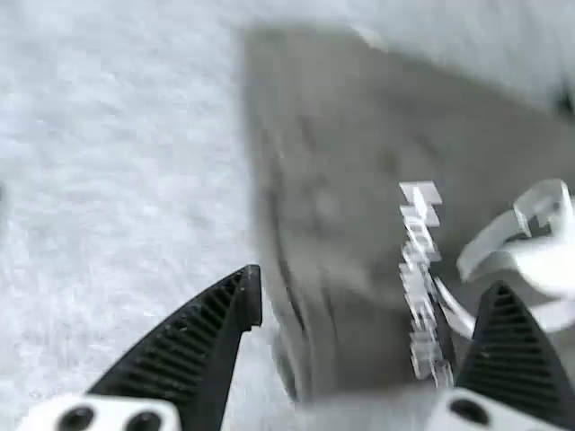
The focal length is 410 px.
* **camera range to pixel (172,246):** 230 millimeters
* **distance from pixel (75,199) to pixel (86,268):** 40 millimeters
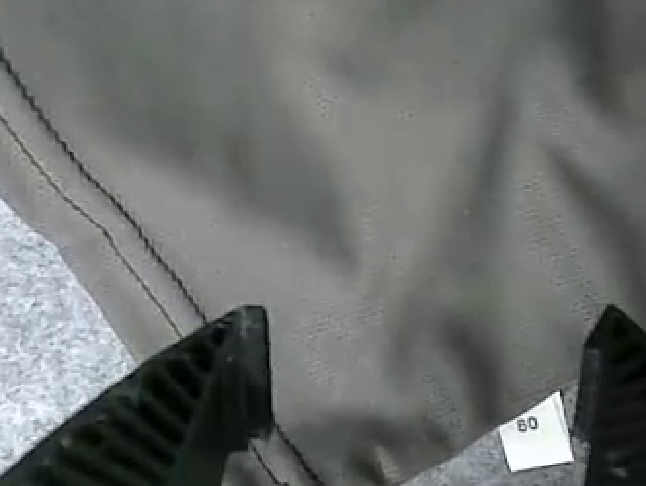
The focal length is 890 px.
* **camera range to pixel (258,406):** 127 millimeters
* **distance from pixel (258,406) to pixel (397,250):** 75 millimeters
